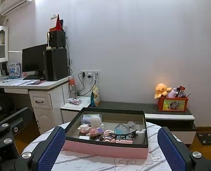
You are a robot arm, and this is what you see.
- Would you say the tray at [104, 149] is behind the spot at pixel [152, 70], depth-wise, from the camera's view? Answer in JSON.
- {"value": false}
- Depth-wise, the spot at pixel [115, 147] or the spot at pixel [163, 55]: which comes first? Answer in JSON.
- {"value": "spot at pixel [115, 147]"}
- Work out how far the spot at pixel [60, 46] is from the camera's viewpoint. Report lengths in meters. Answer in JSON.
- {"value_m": 1.44}
